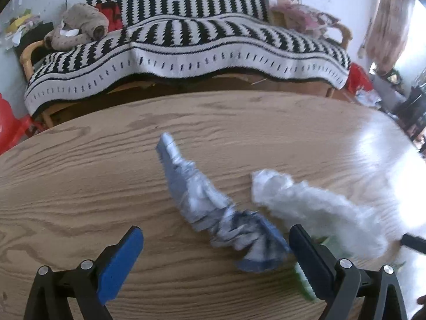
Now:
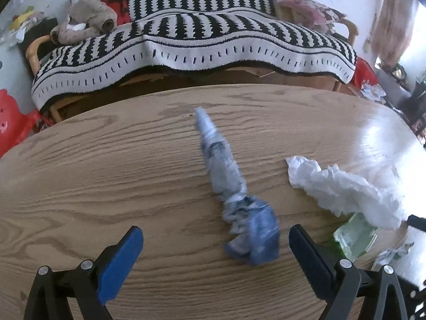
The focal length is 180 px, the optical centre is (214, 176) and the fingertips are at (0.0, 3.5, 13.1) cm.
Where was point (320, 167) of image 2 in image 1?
[292, 182]
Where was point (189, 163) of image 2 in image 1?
[156, 176]
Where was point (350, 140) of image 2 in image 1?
[336, 149]
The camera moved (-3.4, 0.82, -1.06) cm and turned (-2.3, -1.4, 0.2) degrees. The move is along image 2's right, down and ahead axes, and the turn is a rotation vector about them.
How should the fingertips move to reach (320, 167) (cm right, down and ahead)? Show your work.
In image 1: (292, 182)
Lens distortion: too large to triangulate
Estimated depth ≈ 16.2 cm
Right of the camera ≈ 10.9 cm
Down from the camera ≈ -1.0 cm
From the fingertips = (right, down, depth) - fingertips = (10.9, -1.0, 16.2) - (0.0, 3.5, 13.1) = (10.9, -4.5, 3.1) cm
Is that point where the fingertips would close? no
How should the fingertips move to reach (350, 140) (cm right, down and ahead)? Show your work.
In image 1: (336, 149)
Lens distortion: too large to triangulate
Estimated depth ≈ 20.4 cm
Right of the camera ≈ 20.1 cm
Down from the camera ≈ -5.4 cm
From the fingertips = (right, down, depth) - fingertips = (20.1, -5.4, 20.4) - (0.0, 3.5, 13.1) = (20.1, -8.9, 7.3) cm
Is that point where the fingertips would close? no
